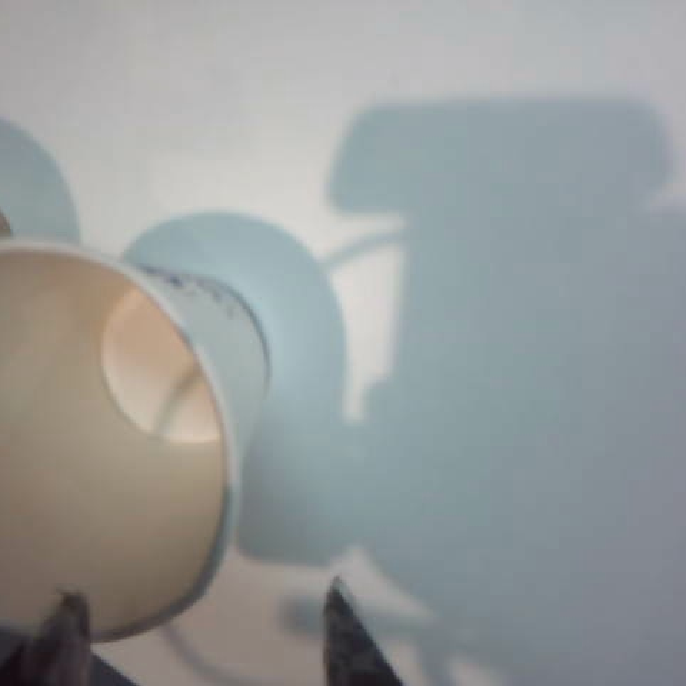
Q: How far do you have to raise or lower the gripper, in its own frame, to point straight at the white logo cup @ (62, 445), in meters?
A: 0.030 m down
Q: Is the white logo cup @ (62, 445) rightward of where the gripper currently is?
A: Nope
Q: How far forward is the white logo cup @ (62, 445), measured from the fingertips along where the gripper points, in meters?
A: 0.068 m
